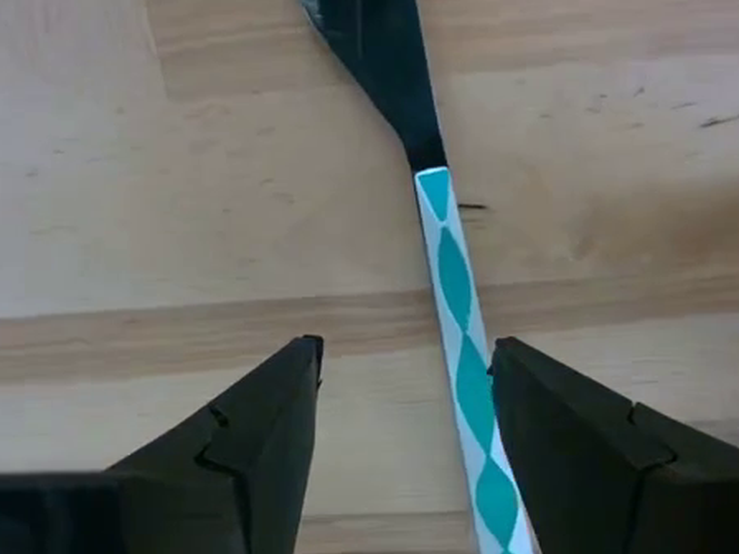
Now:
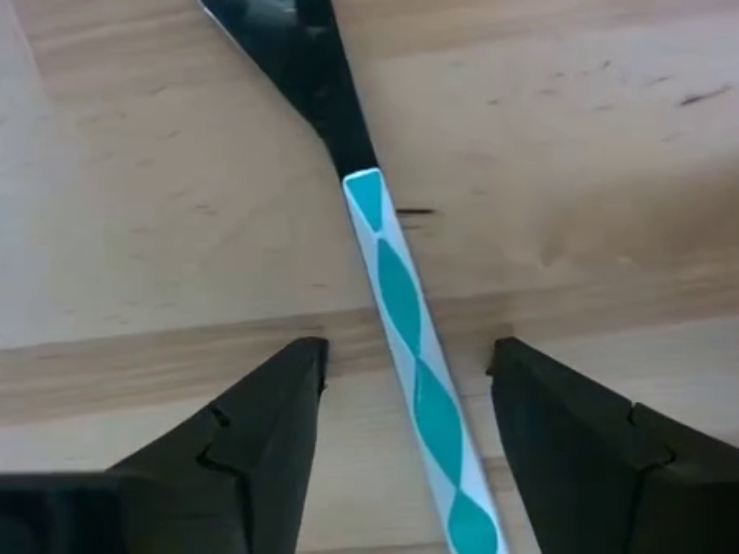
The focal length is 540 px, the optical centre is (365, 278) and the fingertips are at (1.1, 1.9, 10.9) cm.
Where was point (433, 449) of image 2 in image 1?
[469, 420]
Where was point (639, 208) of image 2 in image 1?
[662, 213]
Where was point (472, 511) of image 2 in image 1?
[498, 481]
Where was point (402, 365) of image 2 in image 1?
[450, 343]
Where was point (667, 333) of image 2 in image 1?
[680, 325]
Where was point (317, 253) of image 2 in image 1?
[382, 239]
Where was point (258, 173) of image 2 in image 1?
[338, 166]
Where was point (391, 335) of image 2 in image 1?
[443, 314]
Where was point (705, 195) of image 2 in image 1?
[719, 205]
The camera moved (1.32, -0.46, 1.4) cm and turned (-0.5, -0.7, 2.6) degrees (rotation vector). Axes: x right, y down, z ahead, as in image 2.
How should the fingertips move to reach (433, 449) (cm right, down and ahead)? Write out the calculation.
Same point in image 1: (469, 420)
Lens distortion: small
Corrected for the turn = (469, 420) rotated by (0.5, 0.7, -2.6) degrees = (482, 410)
Shift in x = 482 - 433 = 49 px
Pixels from centre = 482 - 365 = 117 px
Depth = (focal length * move right - pixels from centre * move ahead) / shift = (540 * 1.32 - 117 * 1.4) / 49 = (712.8 - 163.8) / 49 = 549 / 49 = 11.2 cm
Right of the camera = (x - centre x) * depth / focal length = (433 - 365) * 11.2 / 540 = 1.4 cm
Down from the camera = (y - centre y) * depth / focal length = (449 - 278) * 11.2 / 540 = 3.5 cm
Offset = (right, down, depth) - fingertips = (1.4, 3.5, 11.2) - (1.1, 1.9, 10.9) = (0.3, 1.6, 0.3) cm
If I closed now, would that point be between the fingertips? maybe
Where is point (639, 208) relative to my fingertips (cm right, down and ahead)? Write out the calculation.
Same point in image 1: (662, 213)
Lens distortion: small
Corrected for the turn = (662, 213) rotated by (0.5, 0.7, -2.6) degrees = (668, 194)
Shift in x = 668 - 639 = 29 px
Pixels from centre = 668 - 365 = 303 px
Depth = (focal length * move right - pixels from centre * move ahead) / shift = (540 * 1.32 - 303 * 1.4) / 29 = (712.8 - 424.2) / 29 = 288.6 / 29 = 10.0 cm
Right of the camera = (x - centre x) * depth / focal length = (639 - 365) * 10.0 / 540 = 5.1 cm
Down from the camera = (y - centre y) * depth / focal length = (208 - 278) * 10.0 / 540 = -1.3 cm
Offset = (right, down, depth) - fingertips = (5.1, -1.3, 10.0) - (1.1, 1.9, 10.9) = (4.0, -3.2, -0.9) cm
If I closed now, would that point be between the fingertips? no
